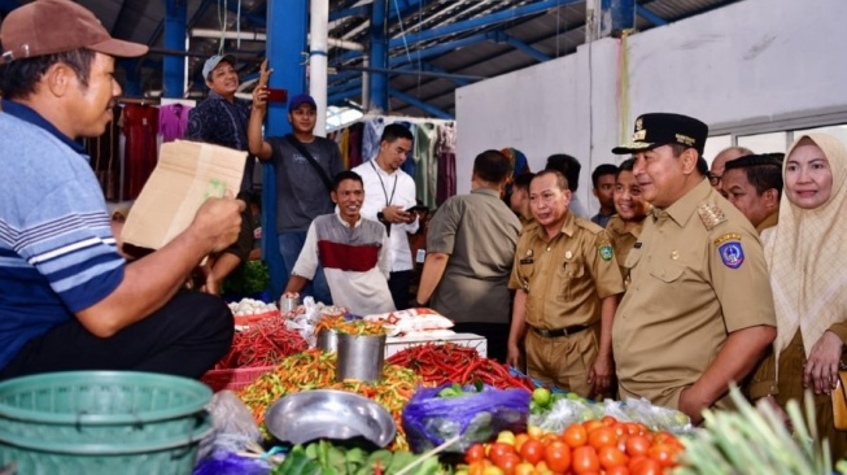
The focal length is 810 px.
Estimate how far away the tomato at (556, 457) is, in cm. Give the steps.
Edges: (557, 440), (557, 473)
Physical size: about 9.4 cm
Size in pixels = 473 - 440 = 33 px
Distance from the camera = focal length * physical size / size in pixels = 810 * 9.4 / 33 = 230.7 cm
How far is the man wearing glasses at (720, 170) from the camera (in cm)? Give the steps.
Edges: (745, 147), (713, 186)
Physical size: about 33.6 cm
Size in pixels = sqrt((745 - 713)^2 + (186 - 147)^2) = 50 px
Distance from the camera = focal length * physical size / size in pixels = 810 * 33.6 / 50 = 544.3 cm
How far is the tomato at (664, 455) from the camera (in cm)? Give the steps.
Edges: (648, 450), (677, 461)
Physical size: about 8.3 cm
Size in pixels = sqrt((677 - 648)^2 + (461 - 450)^2) = 31 px
Distance from the camera = focal length * physical size / size in pixels = 810 * 8.3 / 31 = 216.9 cm
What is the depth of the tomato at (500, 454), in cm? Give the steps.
Edges: (488, 455), (517, 455)
Physical size: about 8.4 cm
Size in pixels = 517 - 488 = 29 px
Distance from the camera = focal length * physical size / size in pixels = 810 * 8.4 / 29 = 234.6 cm
